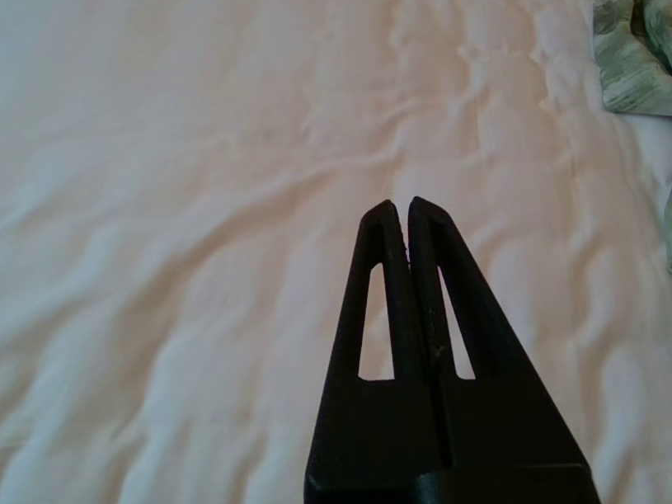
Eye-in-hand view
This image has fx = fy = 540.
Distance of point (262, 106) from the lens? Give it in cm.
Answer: ~41.3 centimeters
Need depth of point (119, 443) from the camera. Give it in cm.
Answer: ~28.1 centimeters
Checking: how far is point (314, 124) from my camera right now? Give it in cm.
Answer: ~40.5 centimeters
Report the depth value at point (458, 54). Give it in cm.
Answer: ~46.4 centimeters
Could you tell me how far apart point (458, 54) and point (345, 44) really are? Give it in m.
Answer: ~0.100 meters
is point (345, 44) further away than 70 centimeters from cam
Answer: No
